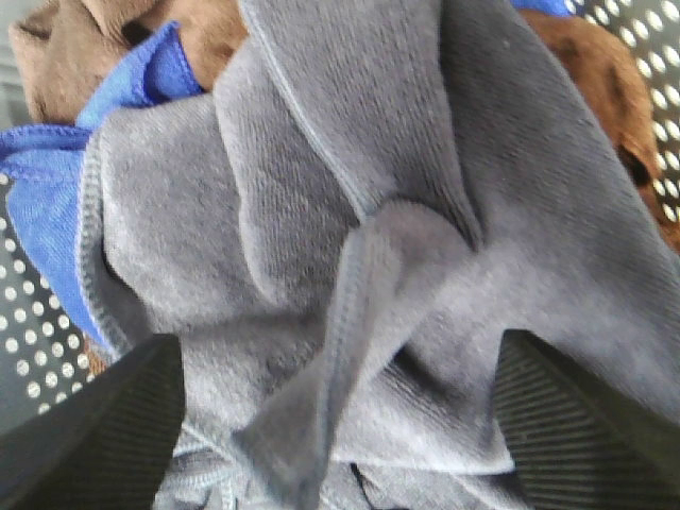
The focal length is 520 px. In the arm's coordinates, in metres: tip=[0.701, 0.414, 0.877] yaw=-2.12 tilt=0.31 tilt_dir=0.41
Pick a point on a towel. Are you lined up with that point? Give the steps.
Towel: at (395, 188)
Where the gripper would land: (337, 369)
Error right in the picture ≈ 0.007 m
Error up in the picture ≈ 0.039 m
Picture right, in the arm's axes = (cos(yaw), sin(yaw)) = (cos(-2.12), sin(-2.12)) = (-0.522, -0.853)
Picture up, in the arm's axes = (-sin(yaw), cos(yaw)) = (0.853, -0.522)
Move = error right × picture right + error up × picture up = 0.007 × (-0.522, -0.853) + 0.039 × (0.853, -0.522) = (0.030, -0.026) m
Goal = tip + move = (0.701, 0.414) + (0.030, -0.026) = (0.731, 0.388) m
Length of the move = √(0.030² + (-0.026)²) = 0.040 m
Lined up (within 0.02 m)? 0.040 ≥ 0.02, so no
